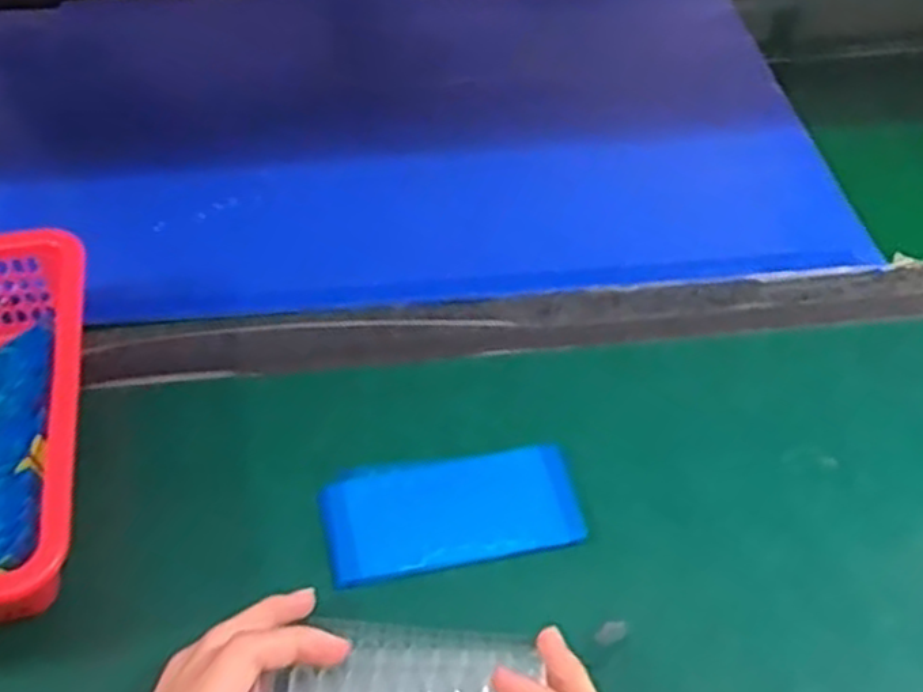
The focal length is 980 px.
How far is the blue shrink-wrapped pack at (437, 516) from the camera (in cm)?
48.8
